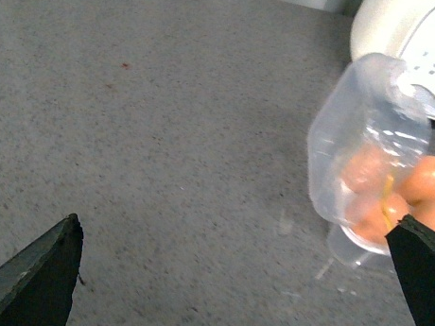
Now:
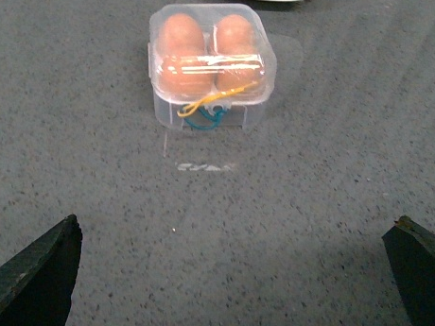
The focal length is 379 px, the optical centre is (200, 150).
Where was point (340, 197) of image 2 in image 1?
out of view
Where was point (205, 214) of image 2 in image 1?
out of view
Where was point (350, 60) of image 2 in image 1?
out of view
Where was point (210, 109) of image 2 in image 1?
hidden
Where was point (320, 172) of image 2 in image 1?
out of view
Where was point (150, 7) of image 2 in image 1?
[317, 104]
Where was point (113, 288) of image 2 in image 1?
out of view
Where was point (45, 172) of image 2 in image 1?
[218, 292]
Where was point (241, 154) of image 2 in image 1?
hidden
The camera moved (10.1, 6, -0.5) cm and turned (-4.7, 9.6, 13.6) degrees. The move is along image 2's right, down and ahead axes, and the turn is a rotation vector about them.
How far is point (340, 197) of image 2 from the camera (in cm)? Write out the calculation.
In image 1: out of view, so can't triangulate
Estimated depth ≈ 28.4 cm
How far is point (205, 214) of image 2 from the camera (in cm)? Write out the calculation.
In image 1: out of view, so can't triangulate
Estimated depth ≈ 26.3 cm
